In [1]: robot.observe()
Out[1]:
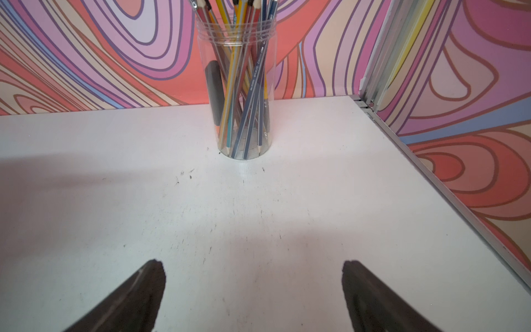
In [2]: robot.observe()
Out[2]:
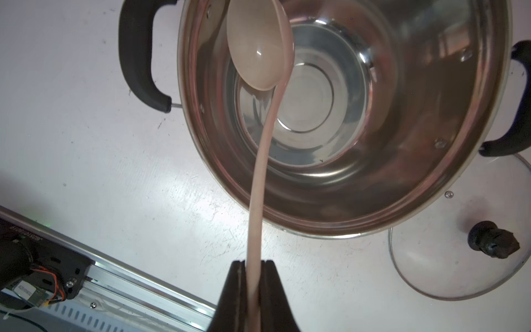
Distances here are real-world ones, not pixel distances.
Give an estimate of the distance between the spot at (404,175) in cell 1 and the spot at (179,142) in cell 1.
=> 0.343 metres
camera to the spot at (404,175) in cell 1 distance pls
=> 0.267 metres
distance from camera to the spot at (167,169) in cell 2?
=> 0.273 metres
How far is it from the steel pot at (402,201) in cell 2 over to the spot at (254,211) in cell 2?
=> 0.154 metres
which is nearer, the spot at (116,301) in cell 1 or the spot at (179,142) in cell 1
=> The spot at (116,301) in cell 1
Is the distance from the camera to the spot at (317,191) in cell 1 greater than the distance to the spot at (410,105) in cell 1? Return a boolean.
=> False
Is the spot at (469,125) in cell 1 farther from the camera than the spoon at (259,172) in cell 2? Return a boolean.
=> True
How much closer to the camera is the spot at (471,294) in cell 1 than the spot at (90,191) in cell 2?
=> 0.112 metres
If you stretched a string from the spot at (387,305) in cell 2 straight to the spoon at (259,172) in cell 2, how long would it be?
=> 0.379 metres
